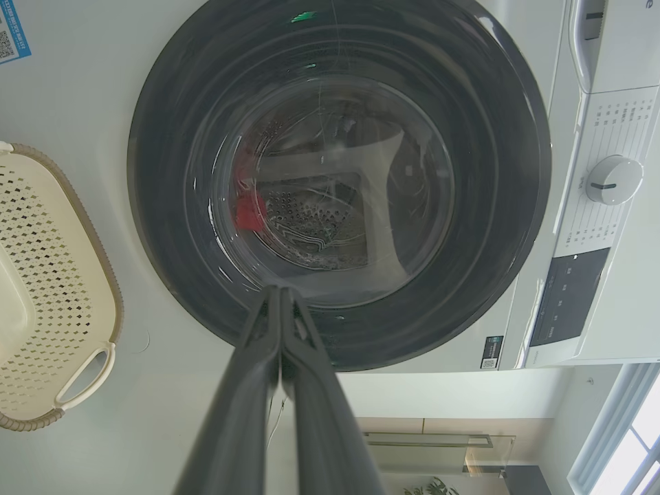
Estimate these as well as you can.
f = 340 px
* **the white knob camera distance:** 12.9 inches
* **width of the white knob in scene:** 2.0 inches
